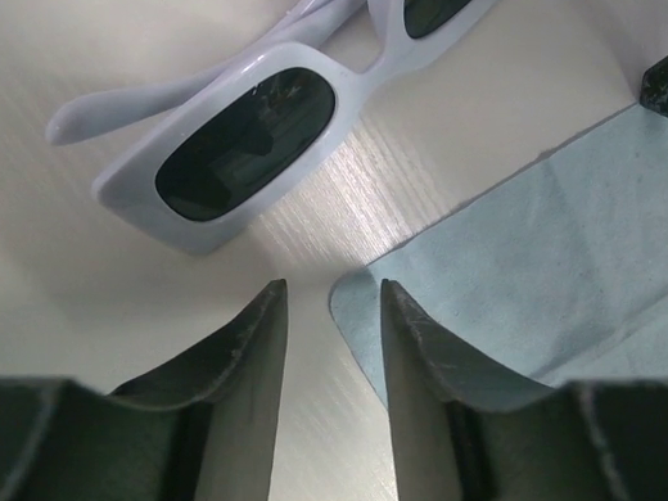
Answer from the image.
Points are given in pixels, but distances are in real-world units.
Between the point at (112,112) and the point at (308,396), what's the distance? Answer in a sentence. In the real scene, the point at (112,112) and the point at (308,396) are separated by 9.9 cm, point to point.
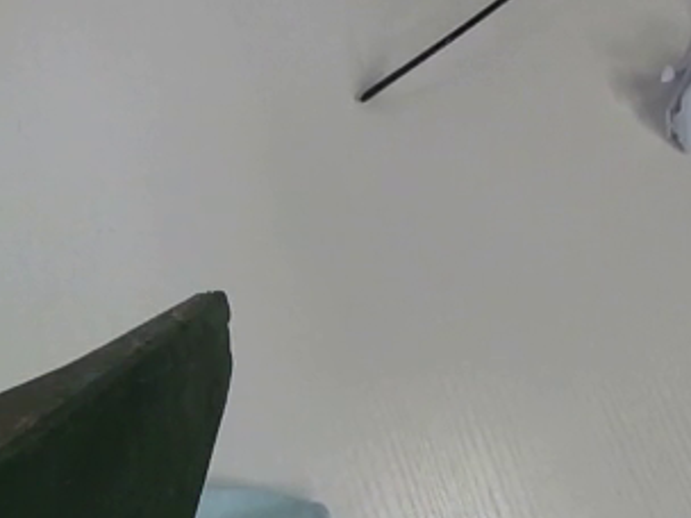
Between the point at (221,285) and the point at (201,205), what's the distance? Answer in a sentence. In the real scene, the point at (221,285) and the point at (201,205) are separated by 3.5 cm, point to point.
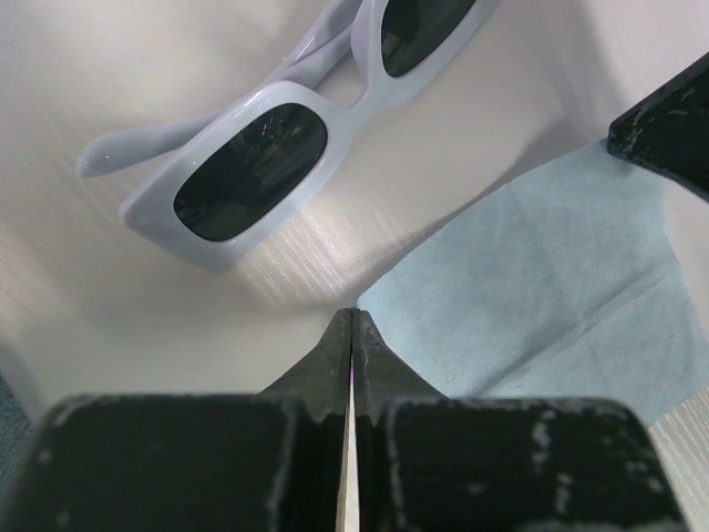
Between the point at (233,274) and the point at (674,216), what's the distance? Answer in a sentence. In the real scene, the point at (233,274) and the point at (674,216) are separated by 18.1 cm, point to point.
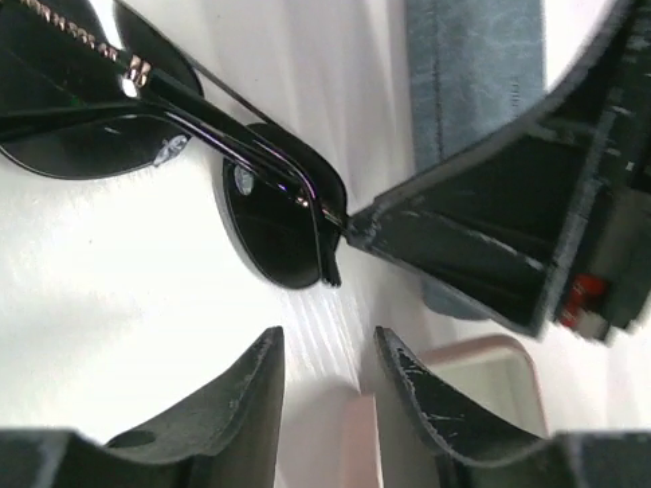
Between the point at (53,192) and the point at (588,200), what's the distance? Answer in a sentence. In the real scene, the point at (53,192) and the point at (588,200) are separated by 15.2 cm, point to point.
